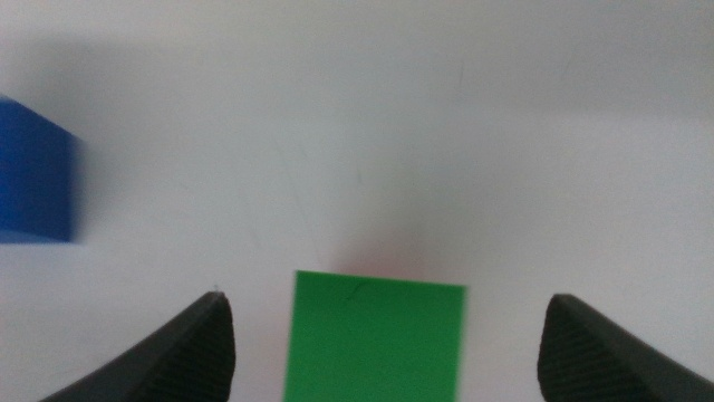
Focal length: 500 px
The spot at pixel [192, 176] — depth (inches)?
The depth is 9 in.

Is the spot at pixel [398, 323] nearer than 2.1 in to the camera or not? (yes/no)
No

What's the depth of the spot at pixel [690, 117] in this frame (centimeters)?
The depth is 25 cm.

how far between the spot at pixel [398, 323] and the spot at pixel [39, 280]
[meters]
Somewhere around 0.17 m.

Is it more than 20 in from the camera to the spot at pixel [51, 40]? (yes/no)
No

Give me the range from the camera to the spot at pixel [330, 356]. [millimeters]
I'd say 127 mm.

